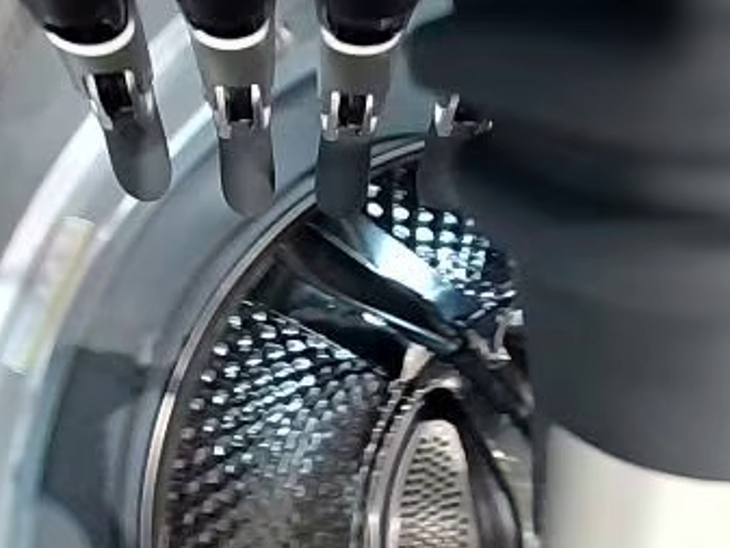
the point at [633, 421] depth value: 6.6 centimetres
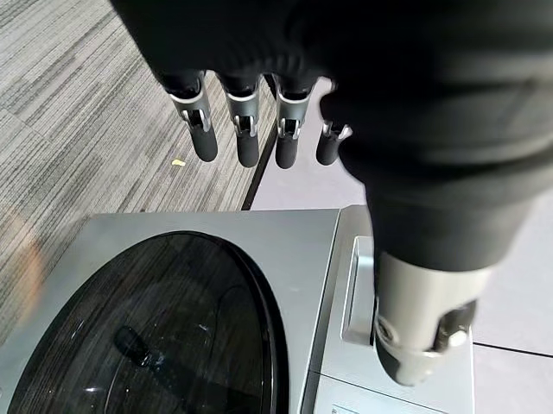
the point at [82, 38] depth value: 65.8 centimetres
